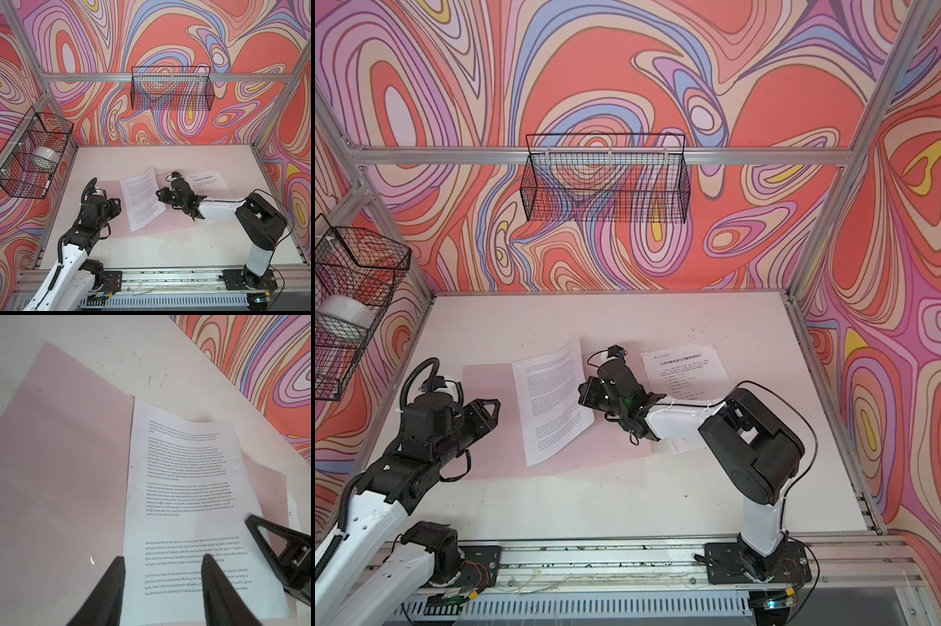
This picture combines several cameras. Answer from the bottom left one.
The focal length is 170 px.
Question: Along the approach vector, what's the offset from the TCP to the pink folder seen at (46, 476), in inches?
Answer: 4.5 in forward.

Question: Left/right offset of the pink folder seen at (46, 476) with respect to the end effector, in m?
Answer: 0.130 m to the left or so.

